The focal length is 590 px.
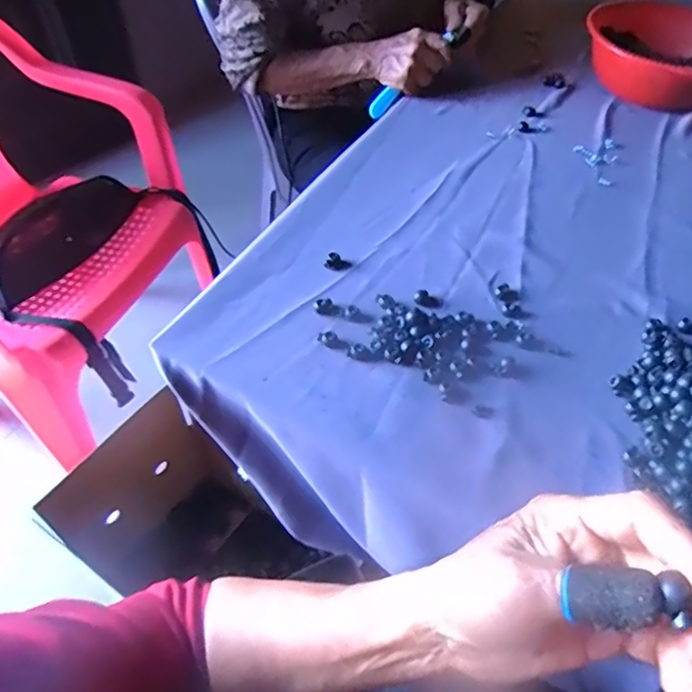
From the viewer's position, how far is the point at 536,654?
25.4cm

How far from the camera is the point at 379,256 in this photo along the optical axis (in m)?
0.652

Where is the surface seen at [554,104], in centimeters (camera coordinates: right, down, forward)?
(32.2, -37.3, 87.8)

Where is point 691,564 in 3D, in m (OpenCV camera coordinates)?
(0.124, 0.078, 0.210)

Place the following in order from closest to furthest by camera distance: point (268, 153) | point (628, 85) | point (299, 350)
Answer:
point (299, 350) → point (628, 85) → point (268, 153)

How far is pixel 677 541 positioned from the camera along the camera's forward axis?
21.7 cm

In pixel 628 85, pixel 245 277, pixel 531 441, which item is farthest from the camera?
pixel 628 85

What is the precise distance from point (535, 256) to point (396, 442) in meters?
0.292

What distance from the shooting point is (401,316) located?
22.80 inches

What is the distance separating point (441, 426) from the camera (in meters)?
0.516

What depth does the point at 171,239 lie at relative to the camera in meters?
0.992

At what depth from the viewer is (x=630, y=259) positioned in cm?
65.1

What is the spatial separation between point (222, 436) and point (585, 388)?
344 mm

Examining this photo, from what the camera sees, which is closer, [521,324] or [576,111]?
[521,324]

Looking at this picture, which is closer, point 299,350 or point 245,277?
point 299,350

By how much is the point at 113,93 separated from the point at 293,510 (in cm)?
67.2

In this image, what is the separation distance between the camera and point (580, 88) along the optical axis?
2.956 feet

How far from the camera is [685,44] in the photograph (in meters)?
0.888

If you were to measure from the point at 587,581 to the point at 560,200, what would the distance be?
599 mm

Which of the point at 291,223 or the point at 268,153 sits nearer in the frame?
the point at 291,223

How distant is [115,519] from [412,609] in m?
0.689

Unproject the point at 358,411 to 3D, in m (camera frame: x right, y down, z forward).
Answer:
(0.012, 0.057, 0.524)

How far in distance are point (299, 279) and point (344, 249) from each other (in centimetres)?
6.6
